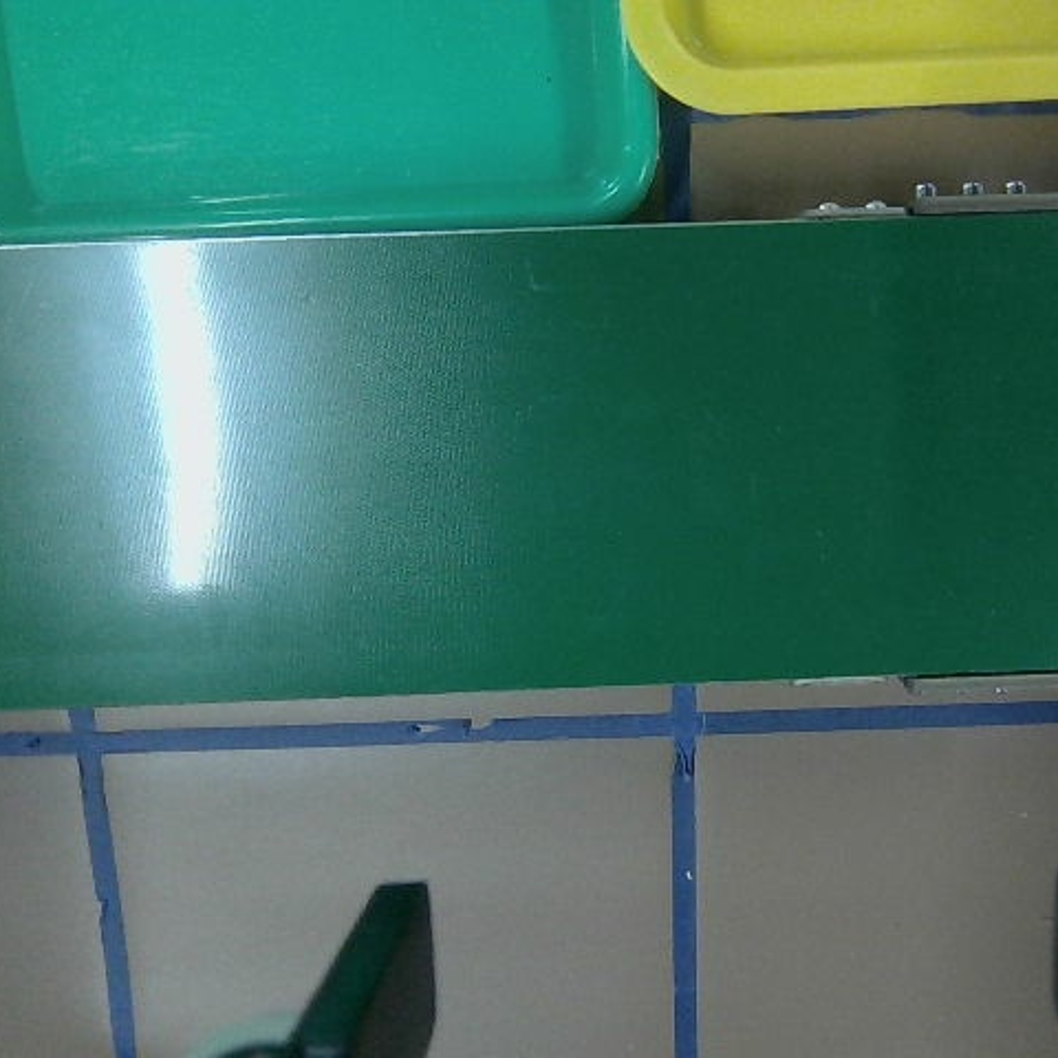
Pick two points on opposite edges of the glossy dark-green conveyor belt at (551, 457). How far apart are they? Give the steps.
Actual size ~ 14.7 cm
Edge pixels: (544, 229), (559, 685)
Size in pixels = sqrt((559 - 544)**2 + (685 - 229)**2) = 456 px
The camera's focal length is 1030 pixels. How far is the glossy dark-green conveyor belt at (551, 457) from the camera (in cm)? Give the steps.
Depth = focal length * actual size / size in pixels = 1030 * 14.7 / 456 = 33.2 cm
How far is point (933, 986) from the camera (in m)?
0.45
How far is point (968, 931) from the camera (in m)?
0.45
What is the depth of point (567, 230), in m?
0.32
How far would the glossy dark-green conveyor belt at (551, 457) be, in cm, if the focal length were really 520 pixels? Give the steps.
Depth = focal length * actual size / size in pixels = 520 * 14.7 / 456 = 16.8 cm
